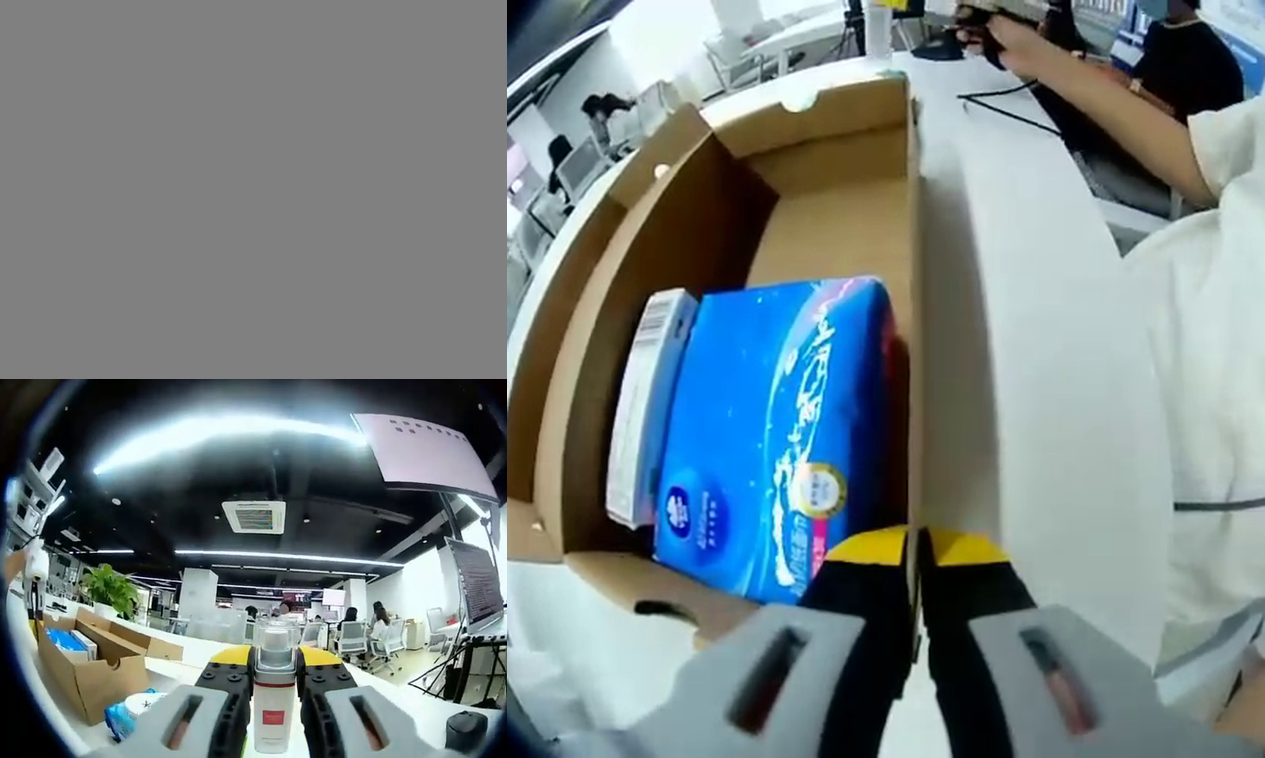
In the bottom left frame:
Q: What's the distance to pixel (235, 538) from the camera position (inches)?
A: 143.1 in.
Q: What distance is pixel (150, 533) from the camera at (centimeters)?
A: Estimated at 352.7 cm.
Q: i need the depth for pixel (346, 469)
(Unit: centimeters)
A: About 176.0 cm from the camera.
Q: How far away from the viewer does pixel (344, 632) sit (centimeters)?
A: About 223.8 cm.
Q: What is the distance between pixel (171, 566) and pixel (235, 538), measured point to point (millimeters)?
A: About 2698 mm.
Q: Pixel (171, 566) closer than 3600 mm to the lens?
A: No.
